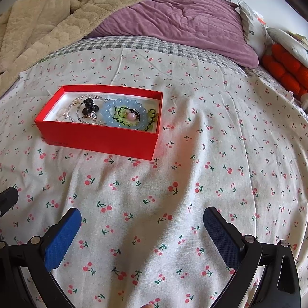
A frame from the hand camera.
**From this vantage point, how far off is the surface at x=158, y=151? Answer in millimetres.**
217 millimetres, roughly.

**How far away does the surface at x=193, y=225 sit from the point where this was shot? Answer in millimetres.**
Somewhere near 162 millimetres.

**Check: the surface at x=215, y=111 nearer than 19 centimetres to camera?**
No

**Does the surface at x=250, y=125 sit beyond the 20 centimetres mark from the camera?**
Yes

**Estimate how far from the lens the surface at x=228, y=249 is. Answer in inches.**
Depth: 2.5 inches.

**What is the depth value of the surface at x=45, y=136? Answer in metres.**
0.180 metres or so.

